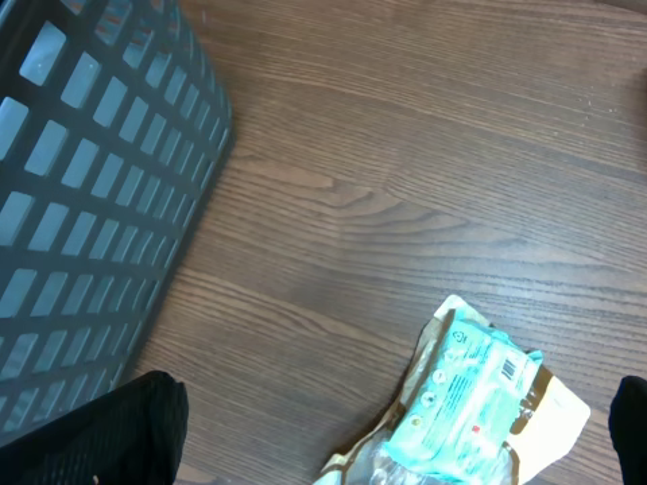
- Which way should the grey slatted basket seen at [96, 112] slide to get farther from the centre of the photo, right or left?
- left
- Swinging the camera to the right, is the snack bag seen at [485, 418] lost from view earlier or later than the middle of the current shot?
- later
